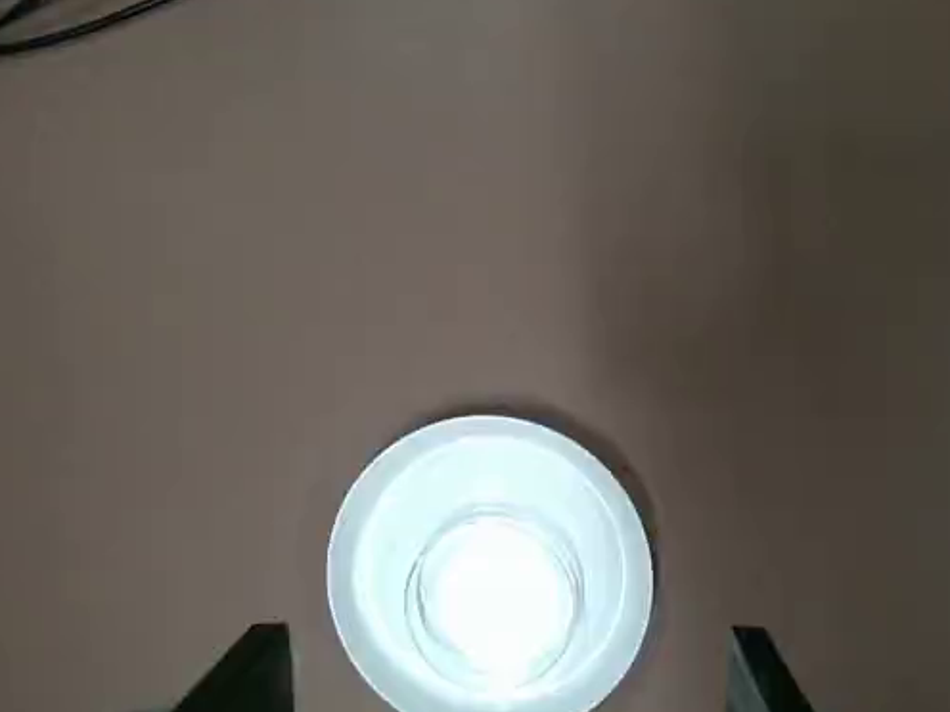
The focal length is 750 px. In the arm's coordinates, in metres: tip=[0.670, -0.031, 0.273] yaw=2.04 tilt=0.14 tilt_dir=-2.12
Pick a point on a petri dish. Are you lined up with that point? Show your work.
Petri dish: pixel (491, 567)
Where the gripper would land: (581, 482)
Error right in the picture ≈ -0.053 m
Error up in the picture ≈ -0.051 m
Picture right, in the arm's axes = (cos(yaw), sin(yaw)) = (cos(2.04), sin(2.04)) = (-0.452, 0.892)
Picture up, in the arm's axes = (-sin(yaw), cos(yaw)) = (-0.892, -0.452)
Move = error right × picture right + error up × picture up = -0.053 × (-0.452, 0.892) + (-0.051) × (-0.892, -0.452) = (0.069, -0.024) m
Target = tip + move = (0.670, -0.031) + (0.069, -0.024) = (0.739, -0.055) m
Length of the move = √(0.069² + (-0.024)²) = 0.073 m
Lined up (within 0.02 m)? 0.073 ≥ 0.02, so no
